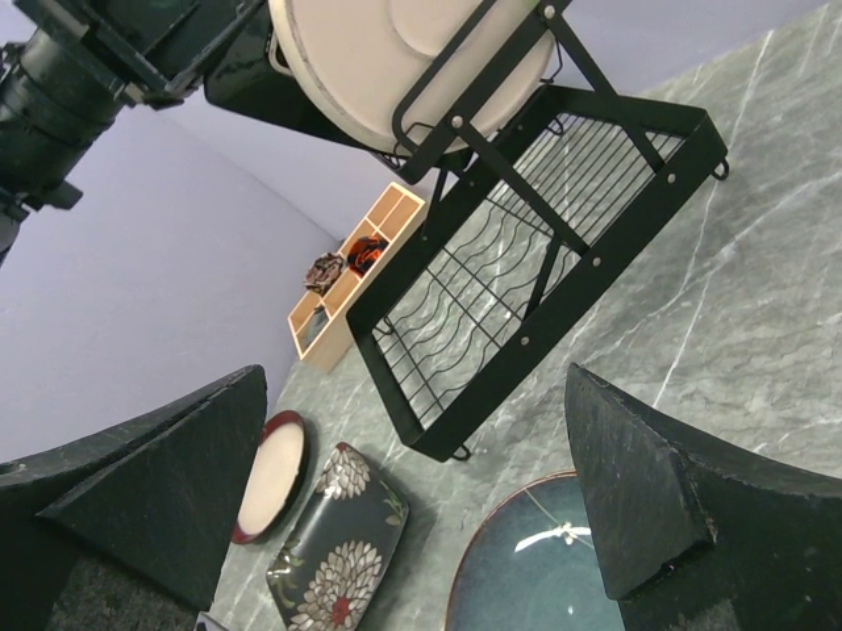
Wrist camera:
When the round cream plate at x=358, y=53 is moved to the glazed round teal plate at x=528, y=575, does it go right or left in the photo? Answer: right
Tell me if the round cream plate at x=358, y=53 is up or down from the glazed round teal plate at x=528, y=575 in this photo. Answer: up
